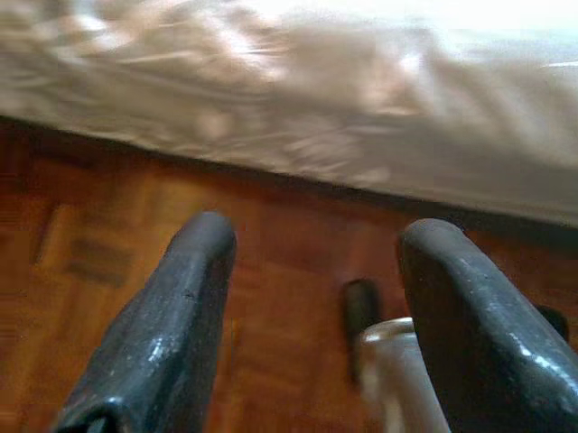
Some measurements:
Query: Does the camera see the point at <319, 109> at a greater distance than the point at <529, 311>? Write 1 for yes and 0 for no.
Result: 1
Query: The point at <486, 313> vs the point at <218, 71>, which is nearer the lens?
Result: the point at <486, 313>
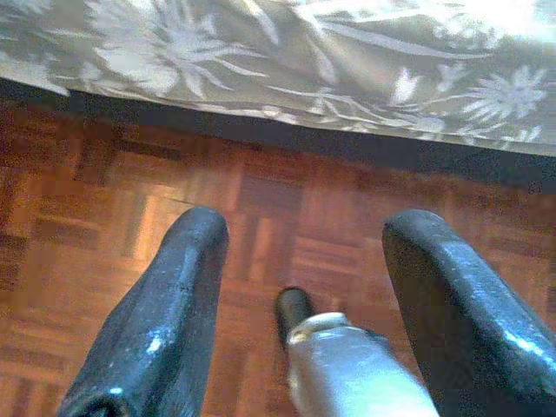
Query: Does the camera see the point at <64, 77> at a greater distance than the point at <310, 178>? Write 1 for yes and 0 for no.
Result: 0
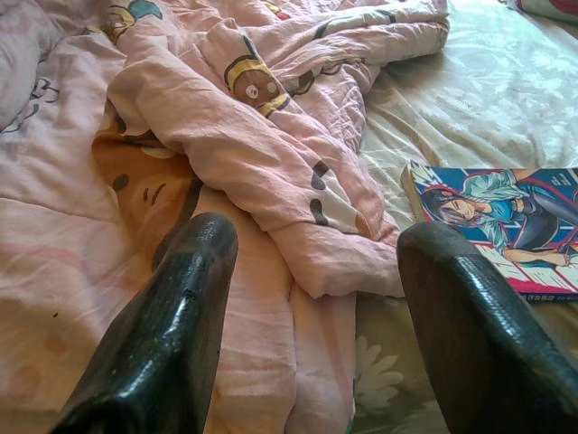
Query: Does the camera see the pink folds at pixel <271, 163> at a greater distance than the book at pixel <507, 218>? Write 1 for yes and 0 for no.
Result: 0
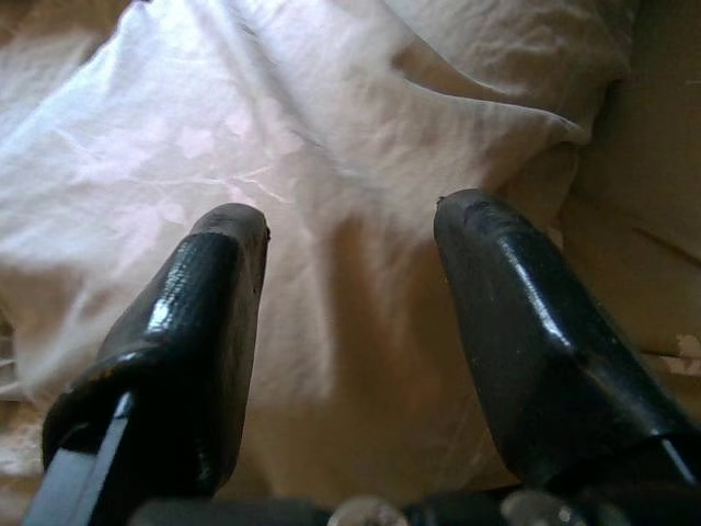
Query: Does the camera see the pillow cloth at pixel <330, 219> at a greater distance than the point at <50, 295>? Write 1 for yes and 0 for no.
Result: 0
